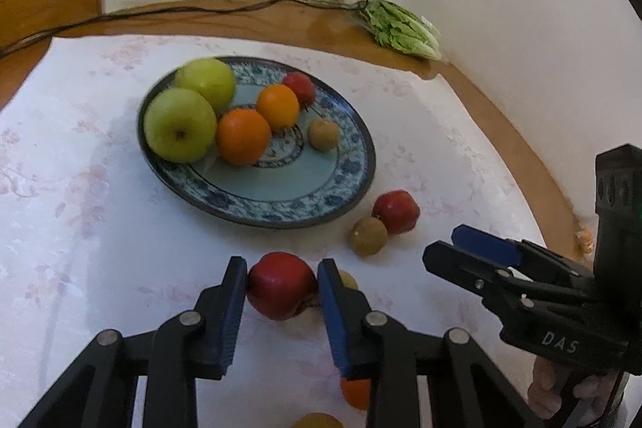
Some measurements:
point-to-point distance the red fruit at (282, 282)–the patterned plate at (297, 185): 84 millimetres.
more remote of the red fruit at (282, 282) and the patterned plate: The patterned plate.
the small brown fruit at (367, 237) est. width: 24 millimetres.
